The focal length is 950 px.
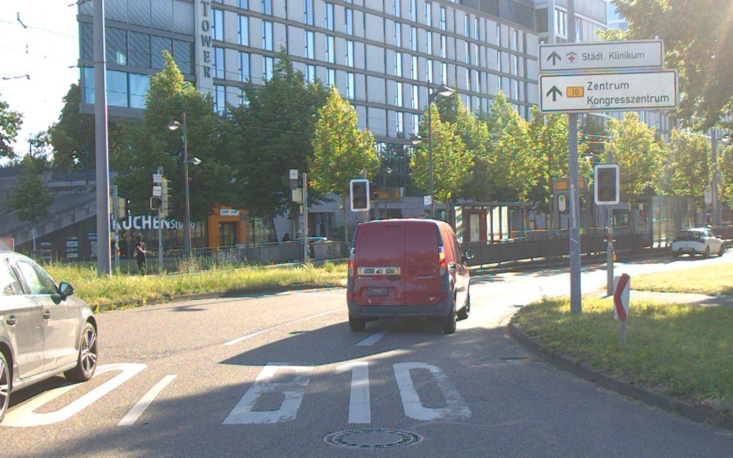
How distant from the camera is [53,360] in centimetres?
914

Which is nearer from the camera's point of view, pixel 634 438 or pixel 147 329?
pixel 634 438

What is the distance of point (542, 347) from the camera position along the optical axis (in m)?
12.3

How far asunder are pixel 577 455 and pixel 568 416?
1363 millimetres

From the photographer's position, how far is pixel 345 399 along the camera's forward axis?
9180 mm

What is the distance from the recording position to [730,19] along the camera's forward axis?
76.0ft

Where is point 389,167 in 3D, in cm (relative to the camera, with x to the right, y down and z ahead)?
(124, -321, 5231)

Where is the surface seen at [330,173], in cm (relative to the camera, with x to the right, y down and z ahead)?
(-184, -269, 4822)

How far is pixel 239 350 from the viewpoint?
13079 mm

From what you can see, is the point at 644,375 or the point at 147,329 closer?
the point at 644,375

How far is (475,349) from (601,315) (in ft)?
11.0

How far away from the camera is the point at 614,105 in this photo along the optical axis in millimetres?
17320

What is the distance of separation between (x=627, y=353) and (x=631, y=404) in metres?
1.98

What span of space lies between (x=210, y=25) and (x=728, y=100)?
187 feet

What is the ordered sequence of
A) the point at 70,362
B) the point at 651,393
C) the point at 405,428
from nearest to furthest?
the point at 405,428 → the point at 651,393 → the point at 70,362

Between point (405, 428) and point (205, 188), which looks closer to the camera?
point (405, 428)

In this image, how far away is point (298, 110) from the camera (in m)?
62.0

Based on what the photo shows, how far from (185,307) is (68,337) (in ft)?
34.6

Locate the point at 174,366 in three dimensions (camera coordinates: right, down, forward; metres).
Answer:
(-2.32, 1.59, 11.56)

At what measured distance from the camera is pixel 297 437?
7456 millimetres

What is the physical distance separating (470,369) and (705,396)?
139 inches

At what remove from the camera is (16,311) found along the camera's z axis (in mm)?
8203

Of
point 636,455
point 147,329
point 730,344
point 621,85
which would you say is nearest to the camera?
point 636,455
